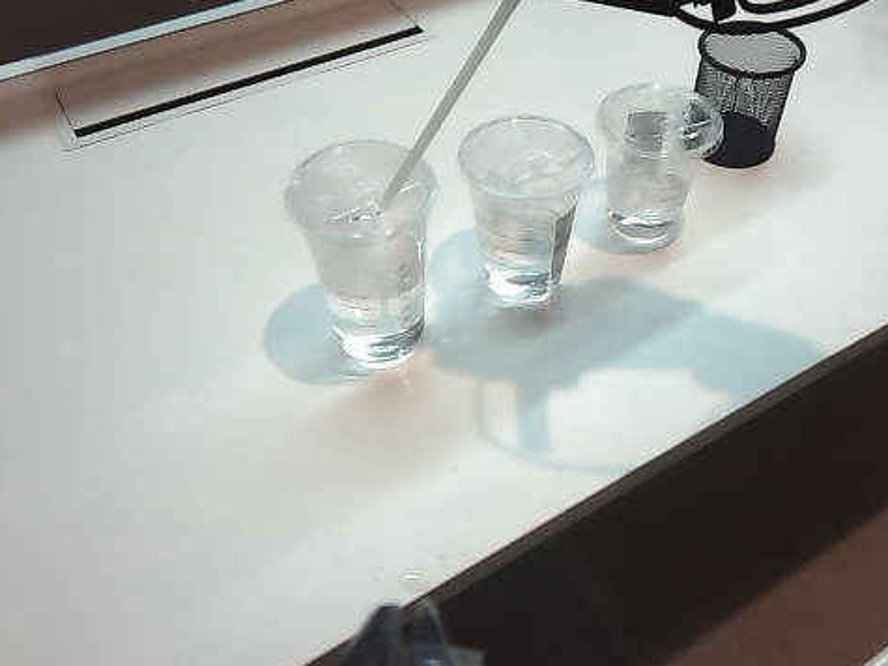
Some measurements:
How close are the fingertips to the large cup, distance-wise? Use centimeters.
Approx. 43.7 cm
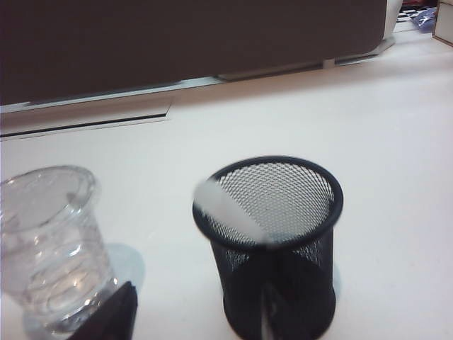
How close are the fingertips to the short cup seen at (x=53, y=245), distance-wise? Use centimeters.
Approx. 13.6 cm
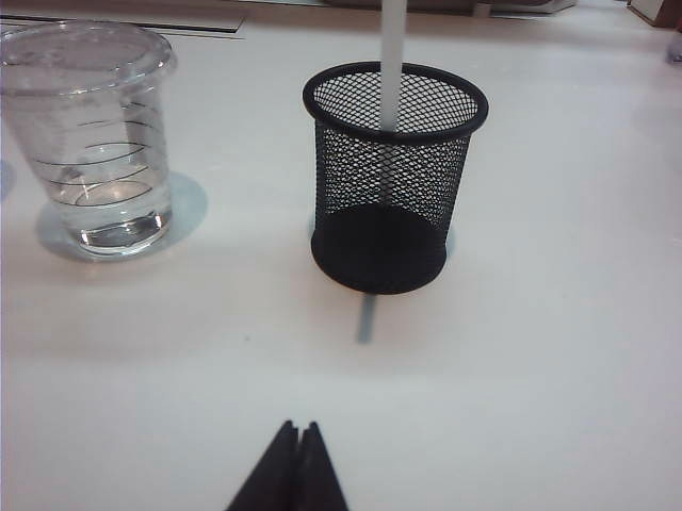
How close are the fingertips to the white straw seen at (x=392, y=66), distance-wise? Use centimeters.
Approx. 16.3 cm
